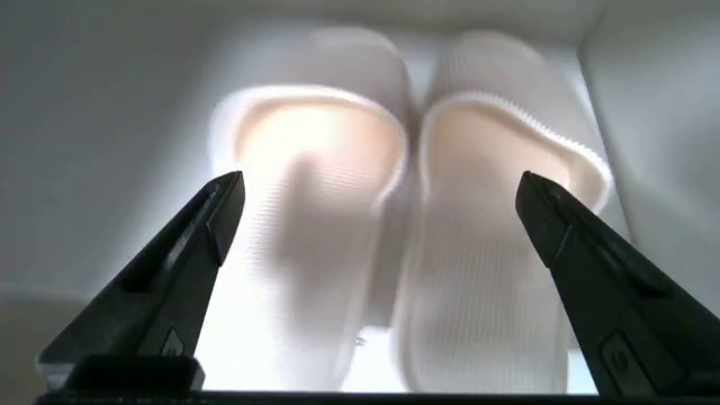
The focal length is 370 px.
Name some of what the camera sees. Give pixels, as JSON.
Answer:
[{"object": "slippers", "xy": [351, 208]}]

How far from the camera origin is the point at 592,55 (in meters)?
0.250
